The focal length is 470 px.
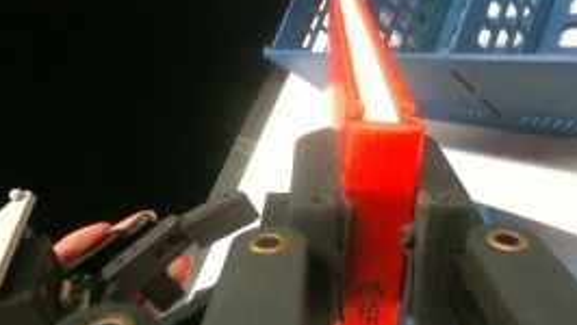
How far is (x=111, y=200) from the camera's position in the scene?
4.114 feet

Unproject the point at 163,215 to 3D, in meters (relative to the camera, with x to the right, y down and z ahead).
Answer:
(-0.350, 0.148, 1.366)

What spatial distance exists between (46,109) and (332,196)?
1.17 m

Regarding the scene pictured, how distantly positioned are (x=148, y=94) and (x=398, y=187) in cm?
124.0

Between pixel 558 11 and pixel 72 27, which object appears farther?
pixel 72 27

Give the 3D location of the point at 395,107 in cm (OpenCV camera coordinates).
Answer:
(2.0, -1.0, 8.5)

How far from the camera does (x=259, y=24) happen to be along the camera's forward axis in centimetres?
141.7

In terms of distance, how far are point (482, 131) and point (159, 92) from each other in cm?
107.6

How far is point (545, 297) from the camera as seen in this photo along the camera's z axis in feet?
0.20

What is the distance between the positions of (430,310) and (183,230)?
20.8 cm

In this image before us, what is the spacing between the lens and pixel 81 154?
3.864 feet

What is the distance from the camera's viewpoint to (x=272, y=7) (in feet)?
4.70

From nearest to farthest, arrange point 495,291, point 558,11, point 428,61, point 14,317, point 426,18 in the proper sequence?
point 495,291 → point 14,317 → point 428,61 → point 558,11 → point 426,18

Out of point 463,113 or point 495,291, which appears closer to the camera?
point 495,291

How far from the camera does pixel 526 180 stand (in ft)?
0.91

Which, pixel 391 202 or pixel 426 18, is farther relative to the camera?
pixel 426 18

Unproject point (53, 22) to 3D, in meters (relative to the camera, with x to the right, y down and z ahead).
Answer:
(-0.522, -0.312, 1.060)

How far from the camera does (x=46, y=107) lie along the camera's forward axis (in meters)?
1.10

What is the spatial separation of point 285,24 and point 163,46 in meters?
0.95

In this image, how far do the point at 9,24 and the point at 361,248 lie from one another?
1145mm

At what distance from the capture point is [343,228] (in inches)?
3.34

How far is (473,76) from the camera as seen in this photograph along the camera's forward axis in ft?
0.79

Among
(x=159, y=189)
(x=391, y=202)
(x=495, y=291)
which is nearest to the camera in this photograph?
(x=495, y=291)
